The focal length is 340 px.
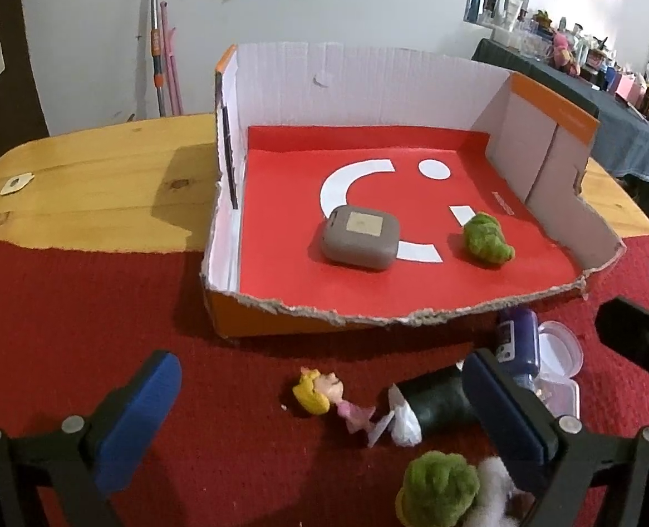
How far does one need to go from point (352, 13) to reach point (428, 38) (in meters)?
0.313

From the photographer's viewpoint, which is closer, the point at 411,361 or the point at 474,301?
the point at 411,361

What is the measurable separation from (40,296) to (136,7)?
1.202 m

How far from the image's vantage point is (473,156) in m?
0.332

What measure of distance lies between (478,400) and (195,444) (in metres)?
0.126

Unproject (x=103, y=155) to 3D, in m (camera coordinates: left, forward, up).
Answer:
(0.253, 0.318, 0.122)

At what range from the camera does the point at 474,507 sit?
0.370 feet

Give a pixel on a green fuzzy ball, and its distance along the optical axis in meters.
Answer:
(437, 487), 0.105 meters

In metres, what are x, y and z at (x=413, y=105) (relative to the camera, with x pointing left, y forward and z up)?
(-0.087, 0.298, 0.153)

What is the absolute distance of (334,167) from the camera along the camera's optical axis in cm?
30.0

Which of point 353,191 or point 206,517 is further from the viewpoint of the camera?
point 353,191

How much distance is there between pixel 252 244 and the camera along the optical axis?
0.738 ft

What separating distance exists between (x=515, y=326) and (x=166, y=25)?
1.271 metres

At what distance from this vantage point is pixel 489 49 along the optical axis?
999mm

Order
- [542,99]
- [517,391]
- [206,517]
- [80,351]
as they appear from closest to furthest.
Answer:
[517,391]
[206,517]
[80,351]
[542,99]

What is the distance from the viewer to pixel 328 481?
0.132 m

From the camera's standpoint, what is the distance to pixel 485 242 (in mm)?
215

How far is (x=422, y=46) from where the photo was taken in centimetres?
107.7

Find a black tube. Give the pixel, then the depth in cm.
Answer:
(437, 403), 14.2 cm
